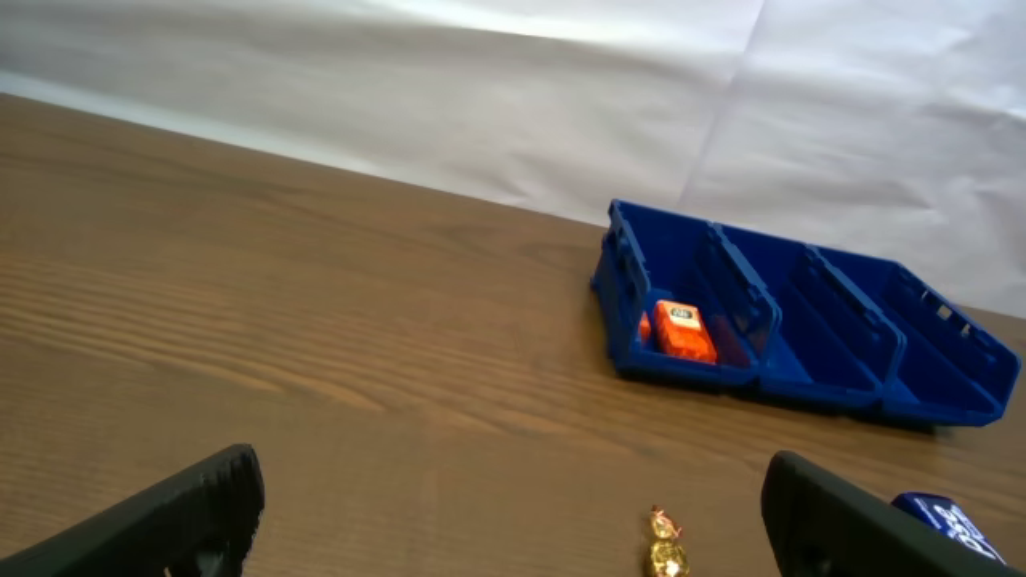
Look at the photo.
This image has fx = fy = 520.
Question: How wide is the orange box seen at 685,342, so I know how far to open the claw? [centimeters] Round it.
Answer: 4 cm

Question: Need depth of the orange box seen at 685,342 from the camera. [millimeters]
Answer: 395 mm

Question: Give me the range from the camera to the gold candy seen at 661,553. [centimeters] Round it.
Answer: 27 cm

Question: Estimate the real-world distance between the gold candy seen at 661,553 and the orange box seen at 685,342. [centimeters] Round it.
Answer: 17 cm

